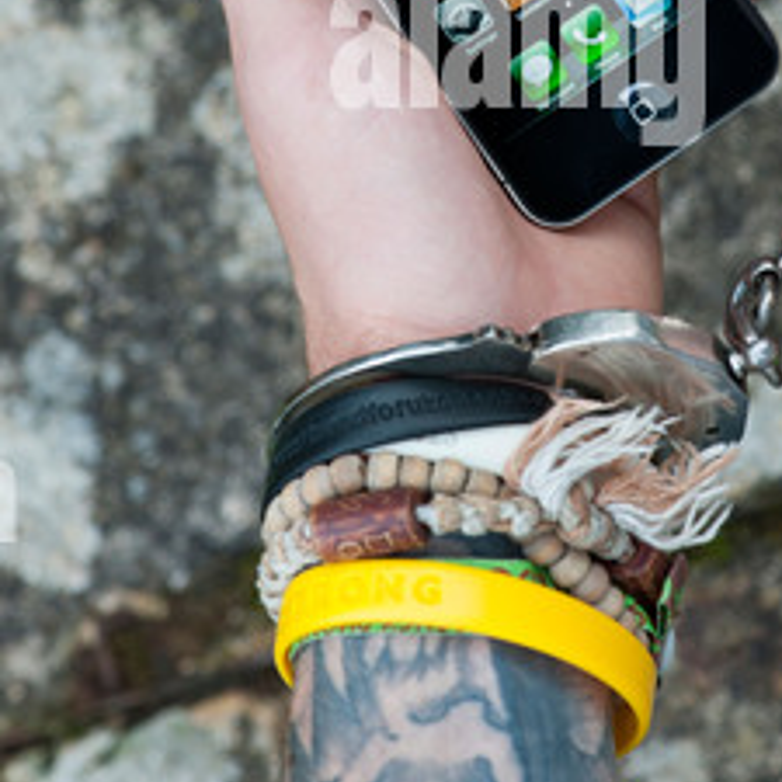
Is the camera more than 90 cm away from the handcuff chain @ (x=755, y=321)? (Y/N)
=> N
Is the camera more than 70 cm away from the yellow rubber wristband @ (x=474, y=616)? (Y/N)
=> N
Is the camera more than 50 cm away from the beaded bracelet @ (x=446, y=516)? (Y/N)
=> N
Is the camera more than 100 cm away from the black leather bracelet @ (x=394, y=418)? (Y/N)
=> N
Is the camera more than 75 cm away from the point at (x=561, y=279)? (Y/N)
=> N
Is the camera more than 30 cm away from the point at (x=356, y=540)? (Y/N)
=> Y
